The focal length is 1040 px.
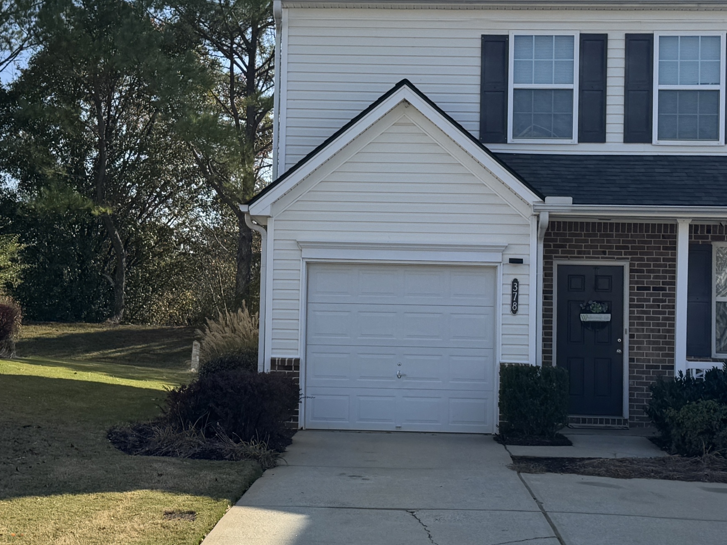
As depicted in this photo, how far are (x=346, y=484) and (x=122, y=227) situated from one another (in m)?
24.4

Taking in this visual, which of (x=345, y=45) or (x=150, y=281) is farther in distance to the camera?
(x=150, y=281)

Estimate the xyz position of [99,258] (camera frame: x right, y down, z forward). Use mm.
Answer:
(-8377, -437, 32804)

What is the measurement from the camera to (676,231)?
49.6ft

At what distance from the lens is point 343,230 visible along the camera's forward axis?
45.9ft

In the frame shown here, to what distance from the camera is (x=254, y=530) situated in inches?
318

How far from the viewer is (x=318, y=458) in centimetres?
1164

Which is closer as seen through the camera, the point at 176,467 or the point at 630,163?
the point at 176,467

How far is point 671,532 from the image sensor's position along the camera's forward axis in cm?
846

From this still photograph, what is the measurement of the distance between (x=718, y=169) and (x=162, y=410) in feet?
28.4

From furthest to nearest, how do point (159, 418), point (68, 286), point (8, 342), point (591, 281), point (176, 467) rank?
point (68, 286)
point (8, 342)
point (591, 281)
point (159, 418)
point (176, 467)

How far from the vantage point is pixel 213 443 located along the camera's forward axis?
37.0 ft

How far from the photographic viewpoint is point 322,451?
40.0ft

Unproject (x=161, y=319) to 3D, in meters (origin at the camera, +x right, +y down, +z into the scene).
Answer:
(-6.44, 1.50, 32.95)

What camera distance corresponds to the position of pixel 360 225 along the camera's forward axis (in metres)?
14.0

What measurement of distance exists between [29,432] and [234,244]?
72.6ft

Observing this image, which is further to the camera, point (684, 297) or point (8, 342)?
point (8, 342)

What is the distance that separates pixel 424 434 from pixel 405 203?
3103 millimetres

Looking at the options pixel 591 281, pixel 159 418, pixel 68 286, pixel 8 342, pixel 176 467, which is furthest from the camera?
pixel 68 286

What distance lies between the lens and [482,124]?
51.1ft

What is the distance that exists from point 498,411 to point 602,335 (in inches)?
93.3

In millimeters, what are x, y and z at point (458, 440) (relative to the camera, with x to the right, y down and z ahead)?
(1211, 2155, 13364)

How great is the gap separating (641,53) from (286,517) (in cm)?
1008
